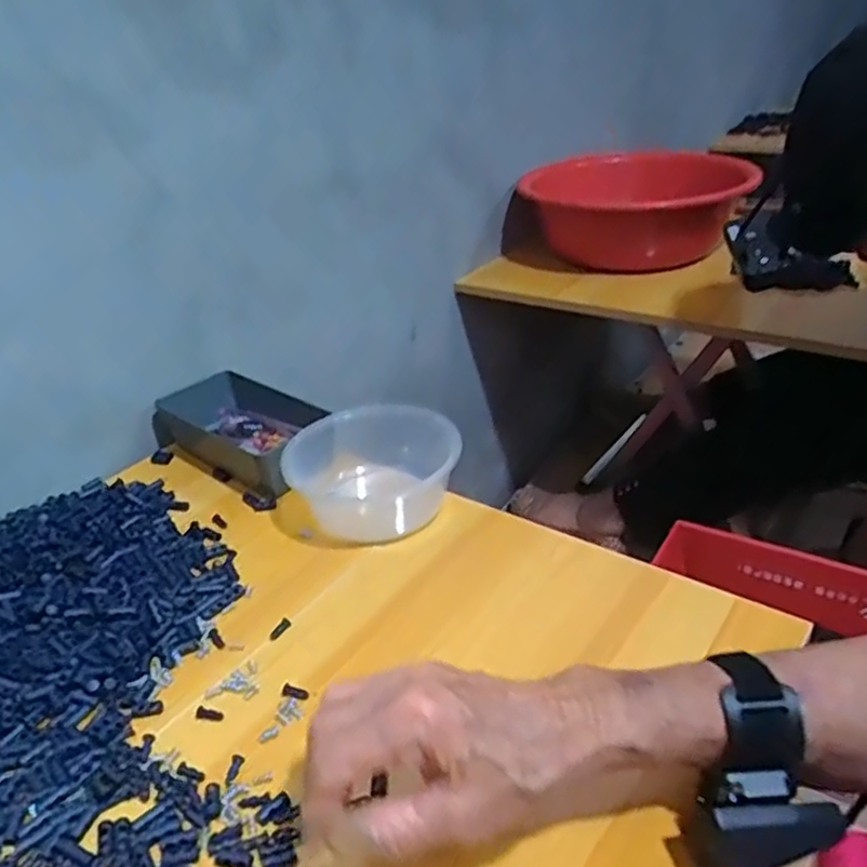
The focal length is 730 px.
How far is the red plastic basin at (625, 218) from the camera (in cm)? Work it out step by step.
Edges: (515, 188), (757, 188)
Physical size ≈ 37.5 cm
Apparent size = 757 − 515 = 242 px
Depth = focal length × physical size / apparent size = 730 × 37.5 / 242 = 113.1 cm
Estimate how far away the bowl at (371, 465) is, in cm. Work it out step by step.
Edges: (279, 463), (457, 463)
Physical size ≈ 15.3 cm
Apparent size = 457 − 279 = 178 px
Depth = focal length × physical size / apparent size = 730 × 15.3 / 178 = 62.7 cm
